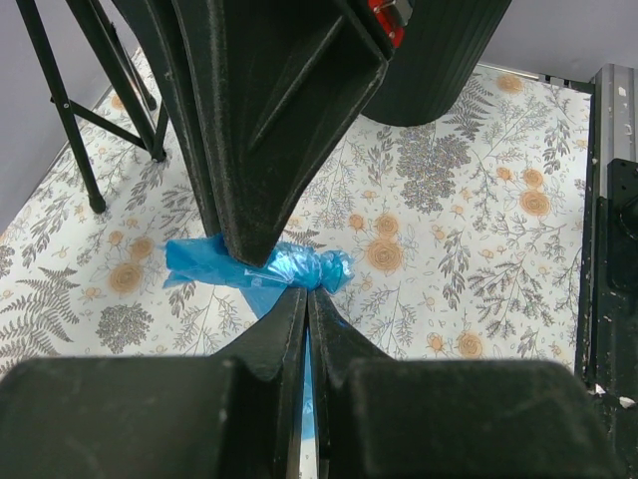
What's the range from the camera to the spot at [53, 248]? Roughly is fine. Spell it out.
Forty-eight centimetres.
What's the range from the camera to the spot at [579, 205]? Roughly is fine. Spell it out.
Fifty-two centimetres.
What's the range from the camera to the spot at [431, 319]? Roughly is fine. Spell it out.
Forty-five centimetres.
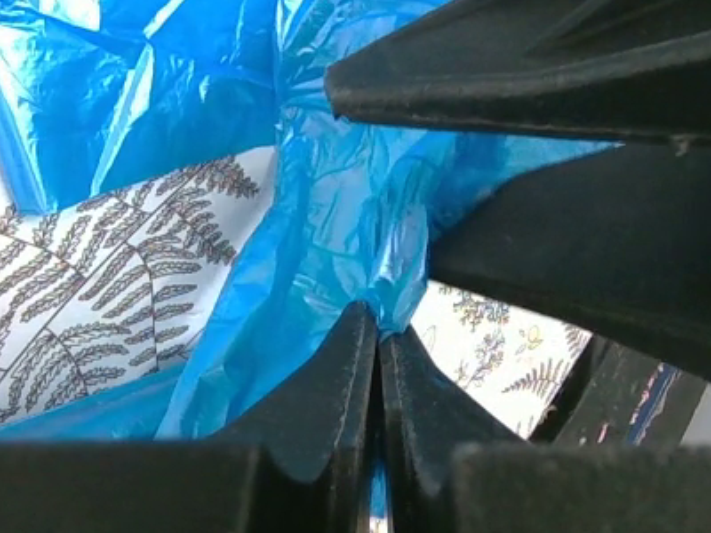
What's the range from the camera to the spot at [628, 159]? Roughly is fine. Spell it out.
Fourteen centimetres.
What's the range from the camera to the spot at [178, 205]? Roughly is fine. Spell it out.
Seventeen centimetres.
What's the range from the camera to the spot at [134, 477]? Roughly is fine. Spell it out.
Three centimetres.
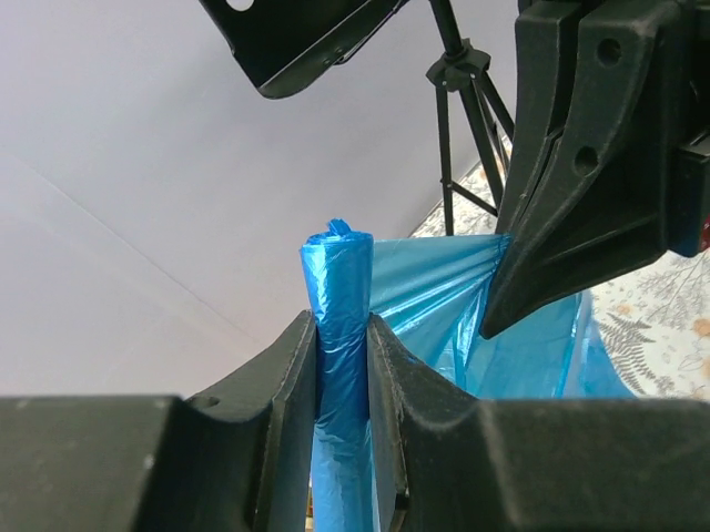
What's the range from the camera to the spot at [550, 28]? Roughly is fine. Spell it out.
Fourteen centimetres.
What's the range from the camera to the spot at [330, 112]? Roughly is fine. Spell it out.
Sixty-one centimetres.
What's the range from the camera to the spot at [435, 353]? Roughly is fine. Spell it out.
Seventeen centimetres.
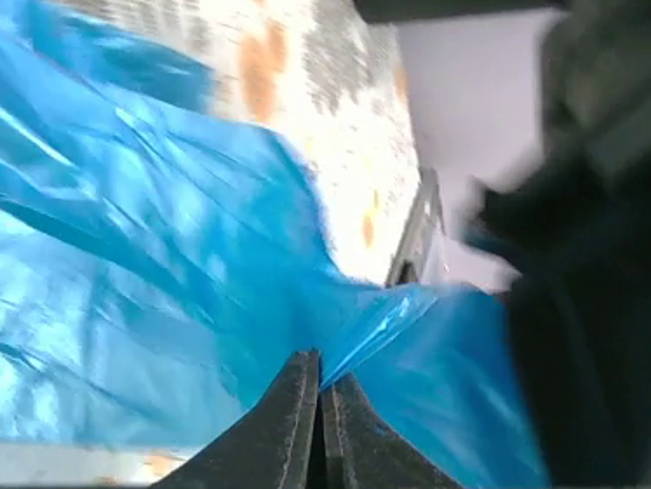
What's the range from the camera to the spot at [23, 18]? Roughly is fine. Spell it out.
Twenty-two centimetres.
What's the range from the camera to the spot at [2, 141]? Roughly is fine. Spell it out.
Twenty centimetres.
What's the range from the camera to the spot at [397, 481]? Roughly is fine. Spell it out.
Eight centimetres.
